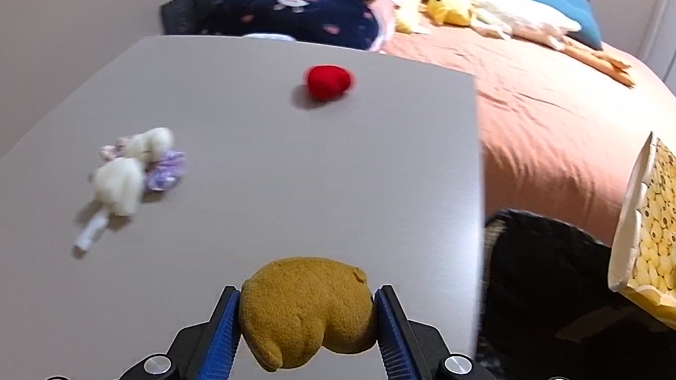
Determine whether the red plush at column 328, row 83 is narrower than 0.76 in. no
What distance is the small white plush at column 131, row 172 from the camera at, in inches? 9.2 in
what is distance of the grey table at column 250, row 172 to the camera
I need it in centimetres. 27.2 cm
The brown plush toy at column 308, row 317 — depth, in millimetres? 100 mm
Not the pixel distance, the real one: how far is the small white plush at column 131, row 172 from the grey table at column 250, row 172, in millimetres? 91 mm
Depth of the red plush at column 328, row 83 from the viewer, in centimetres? 32.0 cm
